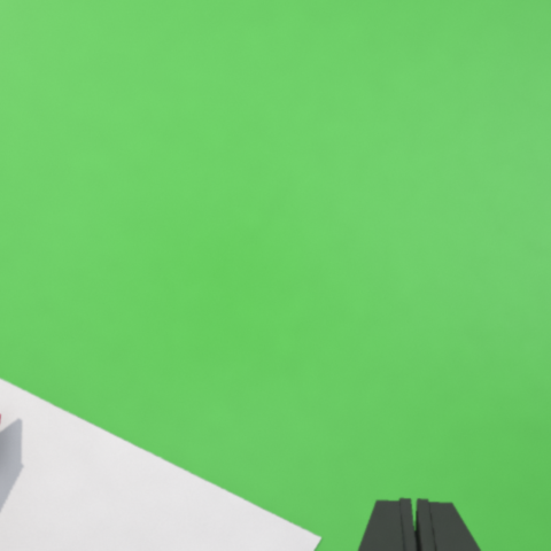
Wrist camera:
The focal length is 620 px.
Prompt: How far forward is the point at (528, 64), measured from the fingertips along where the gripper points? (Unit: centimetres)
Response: 12.9cm

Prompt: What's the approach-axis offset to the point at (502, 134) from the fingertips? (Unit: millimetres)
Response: 124mm

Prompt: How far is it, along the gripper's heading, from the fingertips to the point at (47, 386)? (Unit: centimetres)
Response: 7.8cm

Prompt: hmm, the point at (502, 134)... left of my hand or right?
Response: right

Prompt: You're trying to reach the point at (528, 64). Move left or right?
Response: right

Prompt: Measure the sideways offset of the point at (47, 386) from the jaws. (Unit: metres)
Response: 0.108m left

